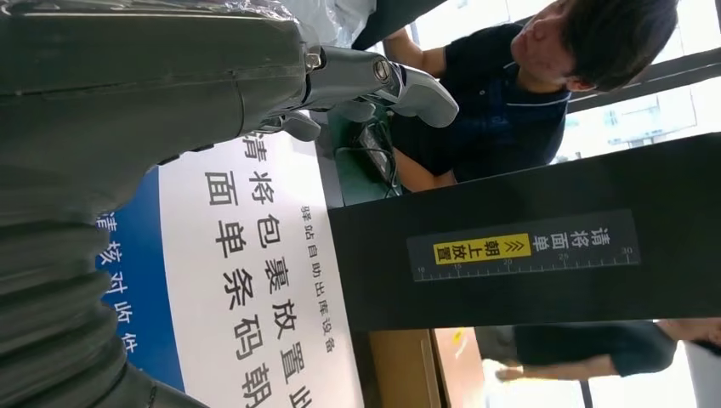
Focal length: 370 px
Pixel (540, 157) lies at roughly 82 centimeters from the camera.
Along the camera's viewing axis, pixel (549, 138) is 81 centimeters out.
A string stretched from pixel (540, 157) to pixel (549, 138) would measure 5 centimeters.
